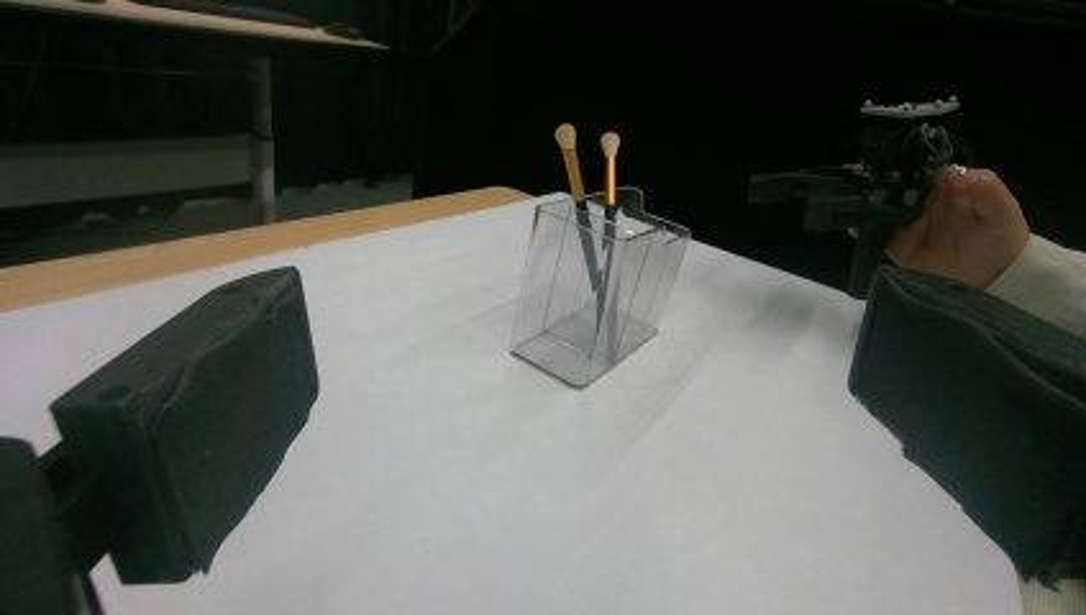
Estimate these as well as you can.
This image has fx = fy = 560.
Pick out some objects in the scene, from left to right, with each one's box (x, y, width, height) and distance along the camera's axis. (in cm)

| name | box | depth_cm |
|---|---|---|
| clear plastic holder | [510, 187, 182, 200] | 32.1 |
| makeup brush | [599, 131, 21, 87] | 39.7 |

